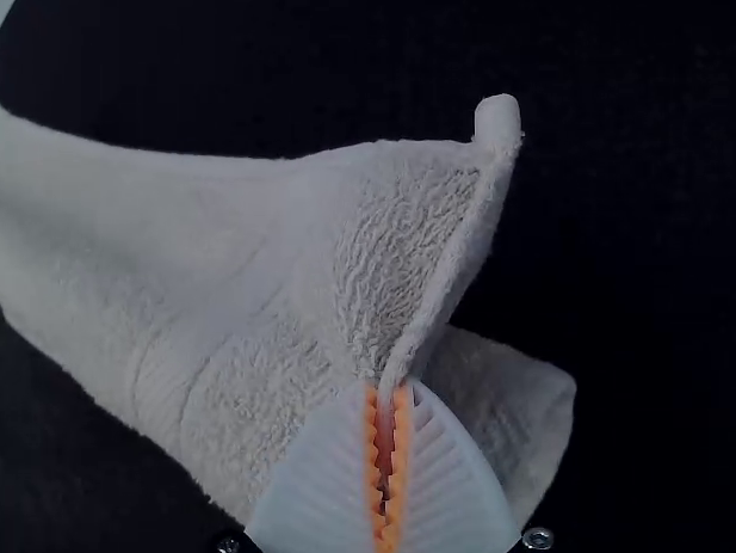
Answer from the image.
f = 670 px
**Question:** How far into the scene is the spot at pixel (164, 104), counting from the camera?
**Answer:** 305 mm.

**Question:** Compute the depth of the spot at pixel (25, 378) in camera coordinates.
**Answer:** 319 mm.

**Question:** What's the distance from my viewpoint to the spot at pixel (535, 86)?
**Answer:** 202 mm.

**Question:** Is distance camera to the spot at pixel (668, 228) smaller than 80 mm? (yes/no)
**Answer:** No.

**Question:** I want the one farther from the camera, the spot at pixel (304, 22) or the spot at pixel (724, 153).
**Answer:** The spot at pixel (304, 22).

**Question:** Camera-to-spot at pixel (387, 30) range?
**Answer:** 240 mm.

